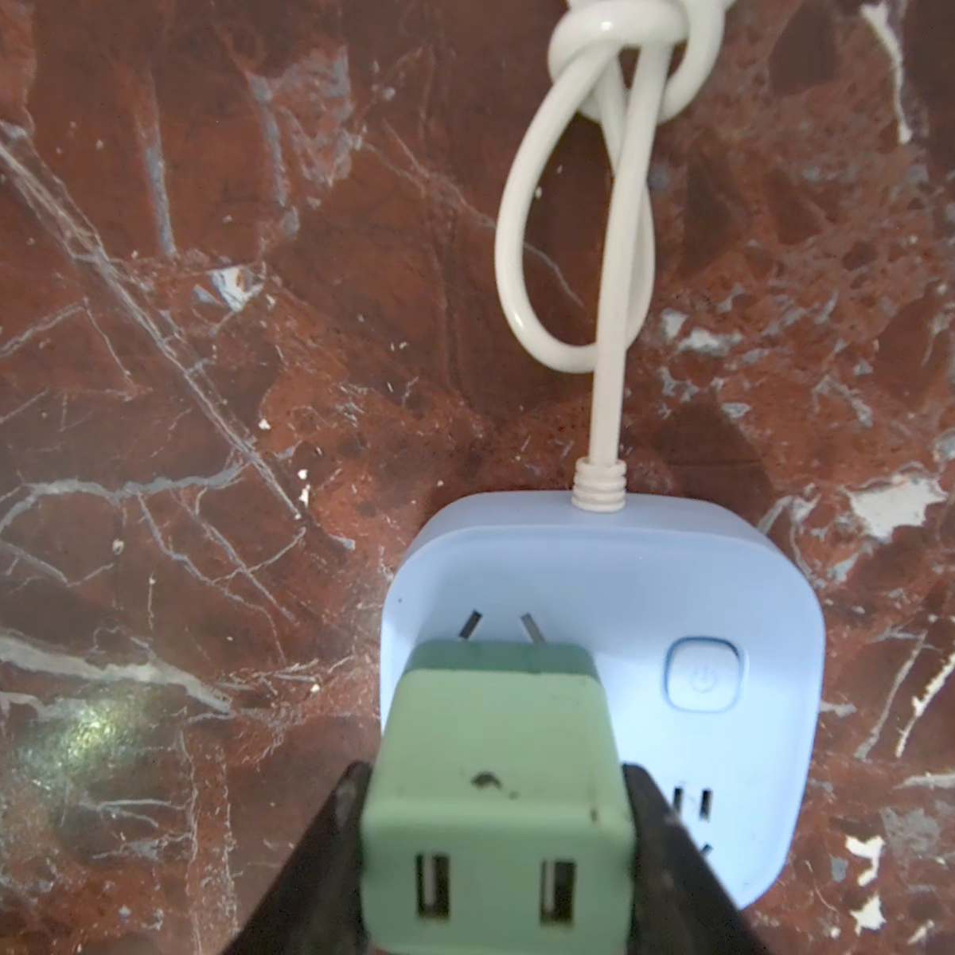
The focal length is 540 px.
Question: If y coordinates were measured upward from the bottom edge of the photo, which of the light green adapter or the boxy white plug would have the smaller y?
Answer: the light green adapter

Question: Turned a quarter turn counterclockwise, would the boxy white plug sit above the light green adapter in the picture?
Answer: yes

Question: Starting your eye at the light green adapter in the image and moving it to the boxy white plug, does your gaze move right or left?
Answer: right

